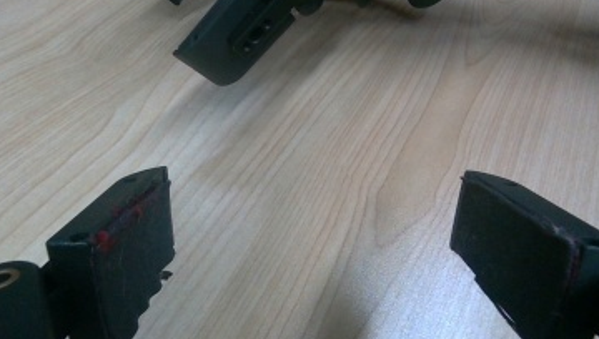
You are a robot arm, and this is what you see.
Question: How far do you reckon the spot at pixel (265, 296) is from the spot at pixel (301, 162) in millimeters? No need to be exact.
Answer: 60

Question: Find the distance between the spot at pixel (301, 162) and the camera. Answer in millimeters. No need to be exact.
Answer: 160

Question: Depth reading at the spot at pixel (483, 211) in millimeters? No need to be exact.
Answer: 89

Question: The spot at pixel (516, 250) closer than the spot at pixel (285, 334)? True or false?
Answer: true

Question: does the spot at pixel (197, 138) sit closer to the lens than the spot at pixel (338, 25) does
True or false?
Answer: true

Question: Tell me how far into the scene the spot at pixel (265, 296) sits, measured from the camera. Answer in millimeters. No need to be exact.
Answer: 127

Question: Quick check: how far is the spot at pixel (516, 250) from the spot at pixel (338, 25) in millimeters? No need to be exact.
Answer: 173

